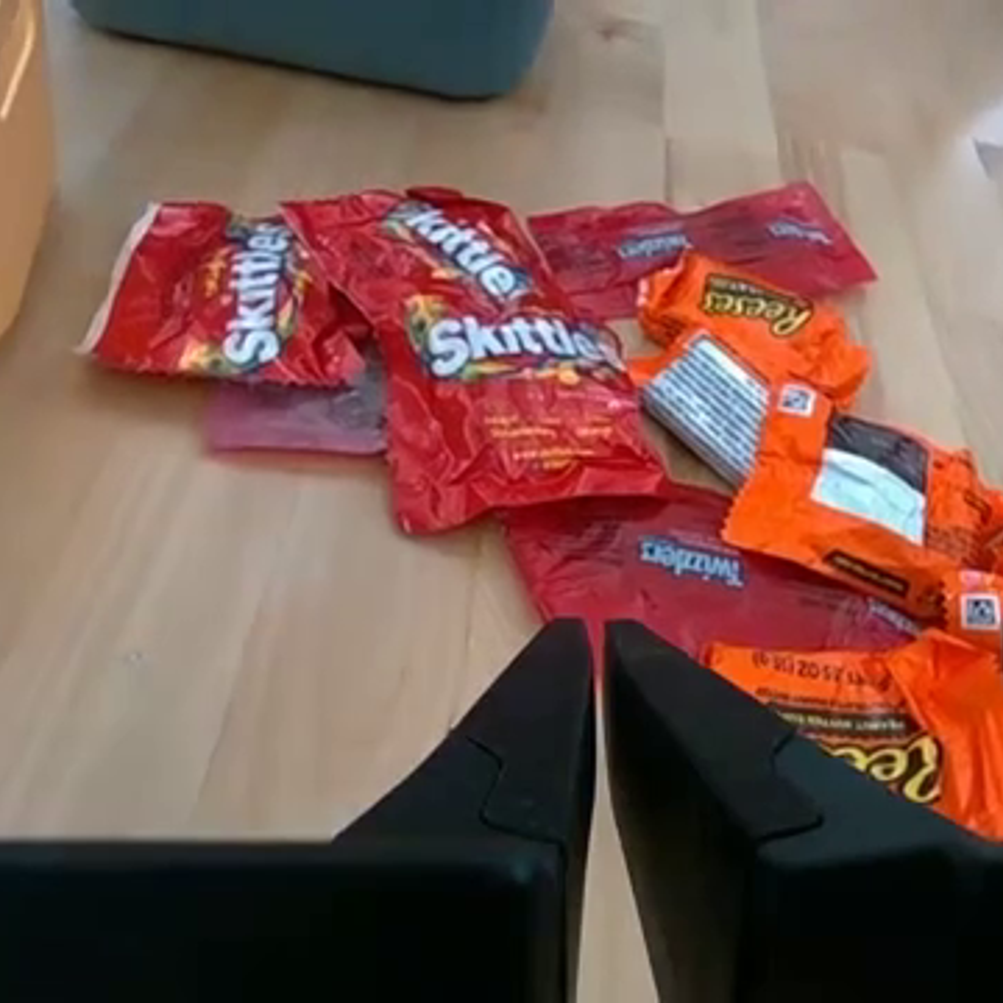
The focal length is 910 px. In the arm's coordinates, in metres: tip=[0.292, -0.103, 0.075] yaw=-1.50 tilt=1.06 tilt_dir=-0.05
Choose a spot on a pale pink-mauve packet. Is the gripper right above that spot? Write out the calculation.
Pale pink-mauve packet: at (307, 419)
Going straight down, the gripper lands at: (488, 886)
Gap right in the picture ≈ -0.050 m
Gap up in the picture ≈ 0.111 m
Picture right, in the arm's axes = (cos(yaw), sin(yaw)) = (cos(-1.50), sin(-1.50)) = (0.071, -0.997)
Picture up, in the arm's axes = (-sin(yaw), cos(yaw)) = (0.997, 0.071)
Move = gap right × picture right + gap up × picture up = -0.050 × (0.071, -0.997) + 0.111 × (0.997, 0.071) = (0.107, 0.058) m
New position = tip + move = (0.292, -0.103) + (0.107, 0.058) = (0.399, -0.045) m
Distance to move = √(0.107² + 0.058²) = 0.122 m
Lined up (within 0.02 m)? 0.122 ≥ 0.02, so no
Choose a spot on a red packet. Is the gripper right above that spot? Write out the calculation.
Red packet: at (767, 232)
Going straight down, the gripper lands at: (488, 886)
Gap right in the picture ≈ 0.092 m
Gap up in the picture ≈ 0.220 m
Picture right, in the arm's axes = (cos(yaw), sin(yaw)) = (cos(-1.50), sin(-1.50)) = (0.071, -0.997)
Picture up, in the arm's axes = (-sin(yaw), cos(yaw)) = (0.997, 0.071)
Move = gap right × picture right + gap up × picture up = 0.092 × (0.071, -0.997) + 0.220 × (0.997, 0.071) = (0.226, -0.076) m
New position = tip + move = (0.292, -0.103) + (0.226, -0.076) = (0.518, -0.179) m
Distance to move = √(0.226² + (-0.076)²) = 0.238 m
Lined up (within 0.02 m)? 0.238 ≥ 0.02, so no
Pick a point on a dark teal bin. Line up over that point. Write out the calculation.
Dark teal bin: at (444, 45)
Going straight down, the gripper lands at: (488, 886)
Gap right in the picture ≈ -0.027 m
Gap up in the picture ≈ 0.284 m
Picture right, in the arm's axes = (cos(yaw), sin(yaw)) = (cos(-1.50), sin(-1.50)) = (0.071, -0.997)
Picture up, in the arm's axes = (-sin(yaw), cos(yaw)) = (0.997, 0.071)
Move = gap right × picture right + gap up × picture up = -0.027 × (0.071, -0.997) + 0.284 × (0.997, 0.071) = (0.281, 0.047) m
New position = tip + move = (0.292, -0.103) + (0.281, 0.047) = (0.573, -0.056) m
Distance to move = √(0.281² + 0.047²) = 0.285 m
Lined up before the move (within 0.02 m)? 0.285 ≥ 0.02, so no
